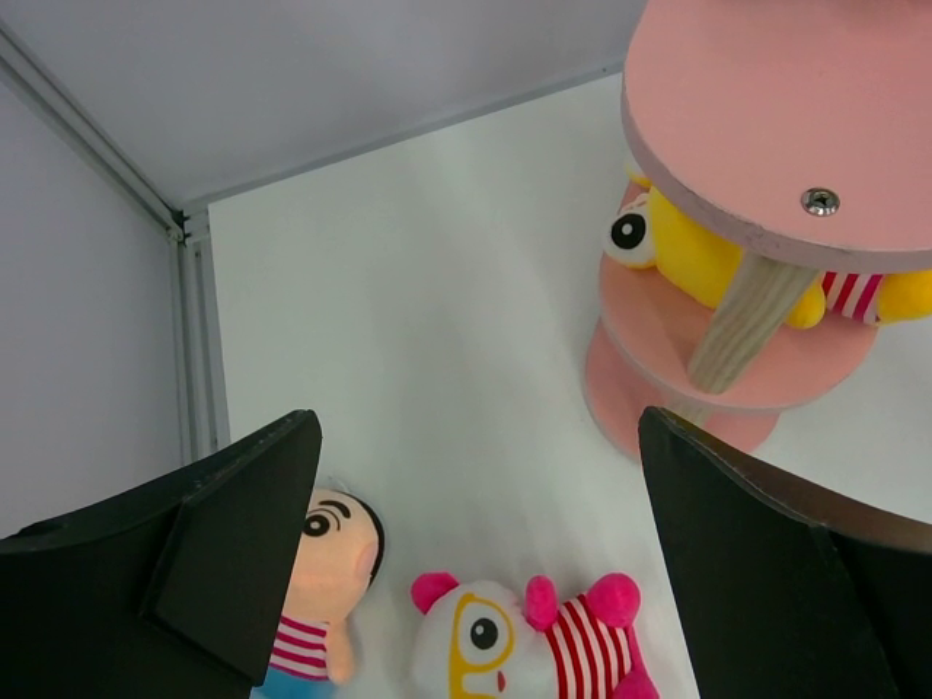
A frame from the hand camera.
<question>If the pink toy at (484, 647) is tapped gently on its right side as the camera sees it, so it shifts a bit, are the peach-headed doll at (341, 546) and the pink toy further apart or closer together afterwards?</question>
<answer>Closer together</answer>
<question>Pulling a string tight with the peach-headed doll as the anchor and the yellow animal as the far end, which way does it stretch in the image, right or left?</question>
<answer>Right</answer>
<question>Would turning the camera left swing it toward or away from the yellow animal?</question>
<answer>Away from</answer>
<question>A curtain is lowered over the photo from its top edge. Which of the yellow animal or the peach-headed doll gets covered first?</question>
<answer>The yellow animal</answer>
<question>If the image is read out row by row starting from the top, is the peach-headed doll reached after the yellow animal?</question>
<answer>Yes</answer>
